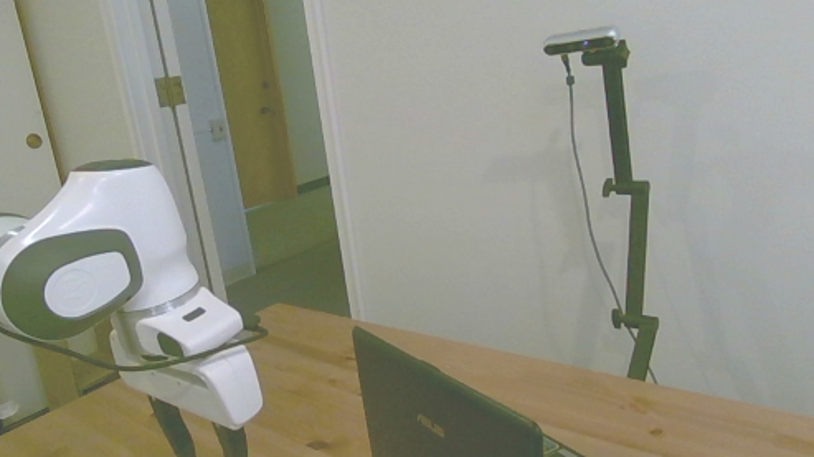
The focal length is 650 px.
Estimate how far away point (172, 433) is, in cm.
70.6
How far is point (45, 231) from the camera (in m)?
0.52
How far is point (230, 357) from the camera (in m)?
0.59
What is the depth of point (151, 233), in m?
0.58
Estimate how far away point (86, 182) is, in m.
0.55
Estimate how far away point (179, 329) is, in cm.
58.3
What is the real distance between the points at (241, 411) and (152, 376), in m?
0.13
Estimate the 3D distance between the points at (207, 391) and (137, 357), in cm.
11.4
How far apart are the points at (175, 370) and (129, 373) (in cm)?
9.4
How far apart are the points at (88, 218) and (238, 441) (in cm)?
26.8
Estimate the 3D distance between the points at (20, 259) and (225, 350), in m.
0.19
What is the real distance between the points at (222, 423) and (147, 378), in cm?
10.4
